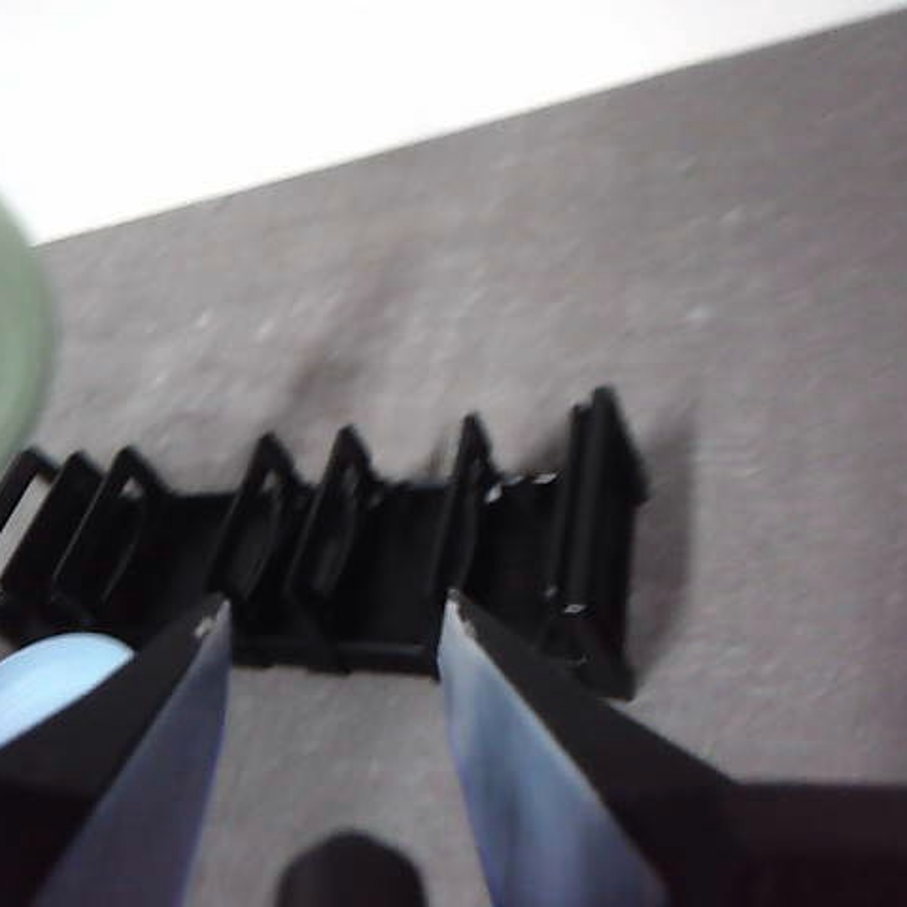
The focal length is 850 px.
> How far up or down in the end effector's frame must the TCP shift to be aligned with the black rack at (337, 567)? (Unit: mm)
150 millimetres down.
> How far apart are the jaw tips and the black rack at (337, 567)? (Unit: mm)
322 millimetres.
